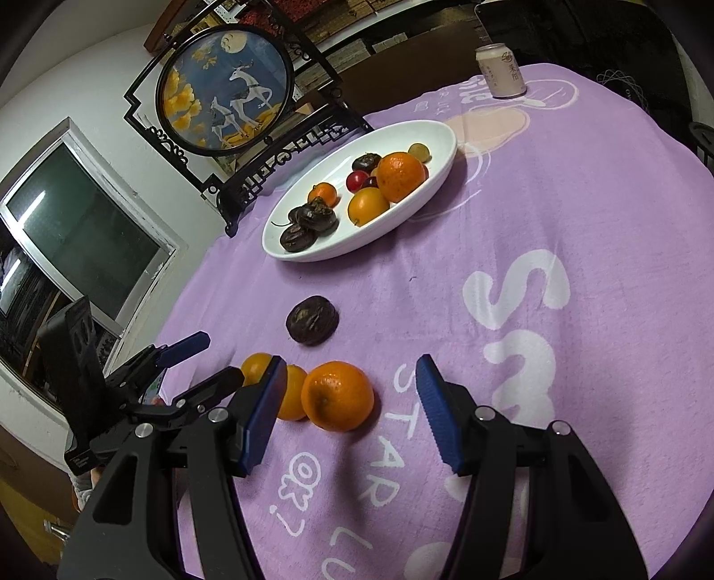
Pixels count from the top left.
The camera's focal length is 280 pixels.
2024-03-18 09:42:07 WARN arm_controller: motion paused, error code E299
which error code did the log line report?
the log line reported error code E299.
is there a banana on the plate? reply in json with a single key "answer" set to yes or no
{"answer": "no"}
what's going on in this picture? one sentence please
a gripper is reaching over a table with a purple cloth, where there's some orange and dark wrinkled fruit, a white plate of more fruit, a can and a decorative round panel on a black stand.
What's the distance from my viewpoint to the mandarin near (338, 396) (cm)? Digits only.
13.3
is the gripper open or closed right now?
it's open
